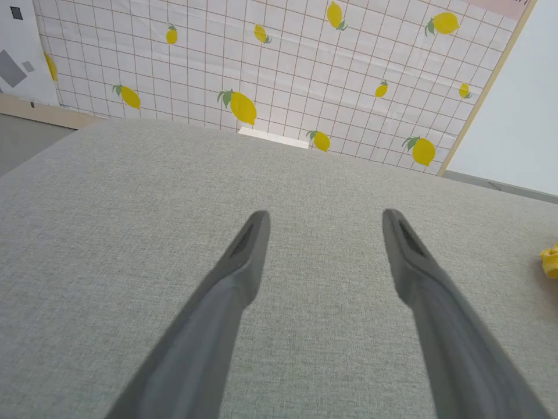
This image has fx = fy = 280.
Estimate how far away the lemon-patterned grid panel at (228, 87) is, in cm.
84.6
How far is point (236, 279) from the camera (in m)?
0.077
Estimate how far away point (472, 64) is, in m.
0.783
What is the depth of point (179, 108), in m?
0.875
